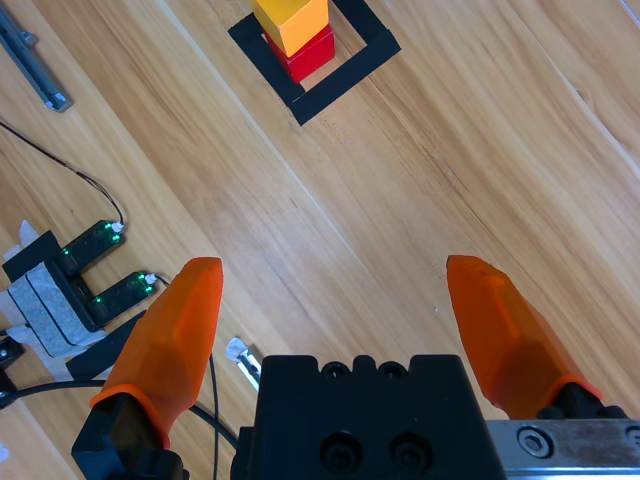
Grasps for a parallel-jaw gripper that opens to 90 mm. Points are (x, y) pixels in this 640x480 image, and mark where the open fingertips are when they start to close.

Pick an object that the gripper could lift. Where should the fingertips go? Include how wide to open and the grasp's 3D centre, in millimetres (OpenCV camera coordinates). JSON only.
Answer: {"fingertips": [[61, 241], [120, 327]], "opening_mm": 90, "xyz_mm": [-196, 31, 334]}

